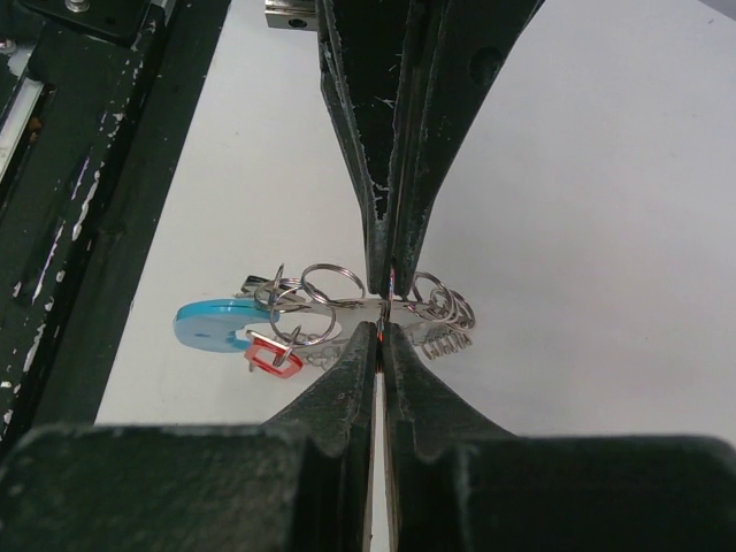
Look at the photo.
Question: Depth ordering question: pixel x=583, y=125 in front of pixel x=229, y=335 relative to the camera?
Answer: no

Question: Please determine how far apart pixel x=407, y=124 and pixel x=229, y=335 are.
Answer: ~12.7 cm

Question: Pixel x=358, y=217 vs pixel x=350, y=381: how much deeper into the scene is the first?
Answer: ~27.1 cm

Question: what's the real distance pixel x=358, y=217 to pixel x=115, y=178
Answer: ~16.5 cm

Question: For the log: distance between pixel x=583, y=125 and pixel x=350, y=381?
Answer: ~45.6 cm

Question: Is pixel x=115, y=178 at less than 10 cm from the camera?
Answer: no

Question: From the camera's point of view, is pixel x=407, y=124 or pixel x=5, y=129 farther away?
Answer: pixel x=5, y=129

